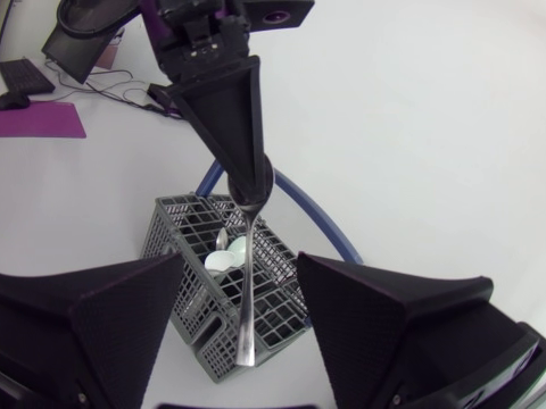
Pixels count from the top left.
Q: I want to know how far the spot at (x=353, y=97) is from the camera.
A: 28 inches
Q: What is the depth value of the spot at (x=320, y=114)?
A: 31 inches
Q: What is the depth value of the spot at (x=66, y=219)?
A: 12 inches
